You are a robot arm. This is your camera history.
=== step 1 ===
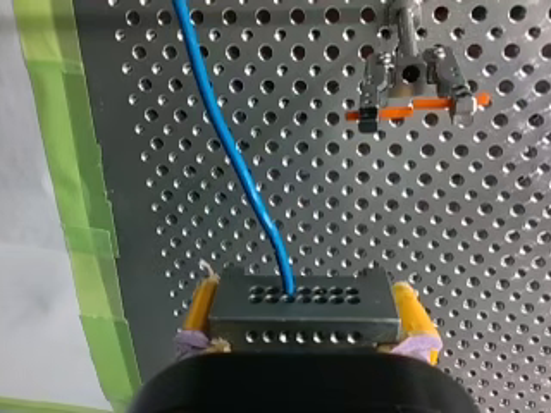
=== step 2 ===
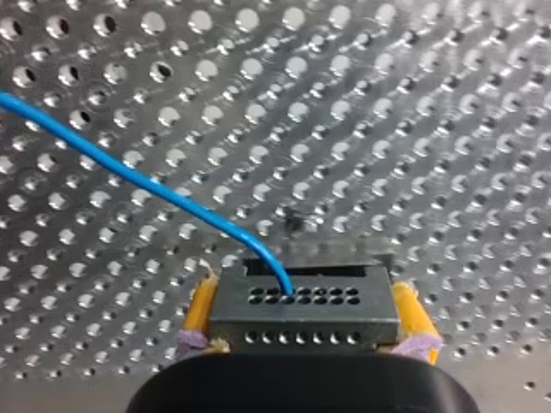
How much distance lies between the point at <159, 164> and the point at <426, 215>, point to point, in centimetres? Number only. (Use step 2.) 13.7
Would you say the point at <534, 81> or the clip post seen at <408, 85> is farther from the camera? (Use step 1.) point at <534, 81>
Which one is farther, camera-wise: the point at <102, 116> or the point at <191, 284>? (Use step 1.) point at <191, 284>
